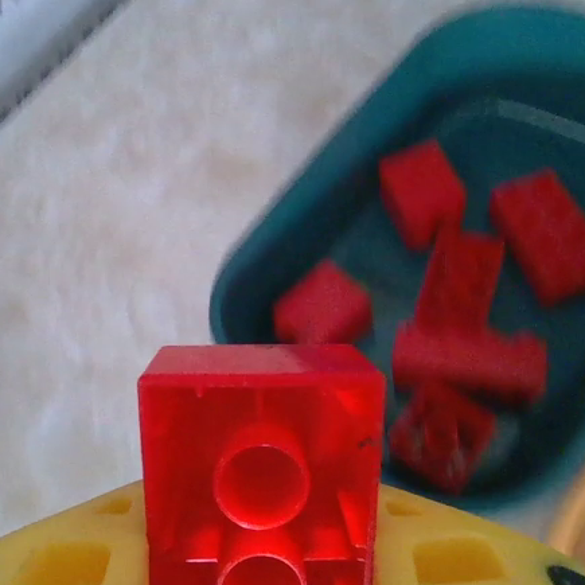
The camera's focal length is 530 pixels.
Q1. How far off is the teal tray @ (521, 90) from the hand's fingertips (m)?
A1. 0.30 meters.

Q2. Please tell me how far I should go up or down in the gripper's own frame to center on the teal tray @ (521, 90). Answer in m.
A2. Up: 0.06 meters.

